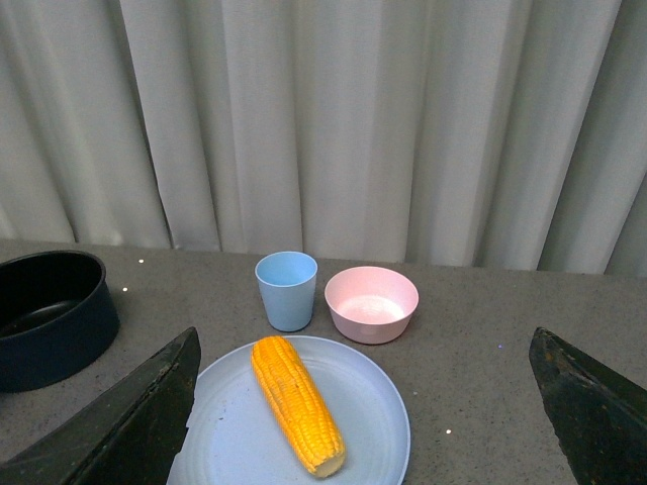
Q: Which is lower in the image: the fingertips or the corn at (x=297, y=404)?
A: the corn at (x=297, y=404)
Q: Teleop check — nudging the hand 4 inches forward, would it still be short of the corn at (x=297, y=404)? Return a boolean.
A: true
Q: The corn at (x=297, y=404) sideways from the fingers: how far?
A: left 33 millimeters
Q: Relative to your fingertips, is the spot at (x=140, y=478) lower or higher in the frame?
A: lower
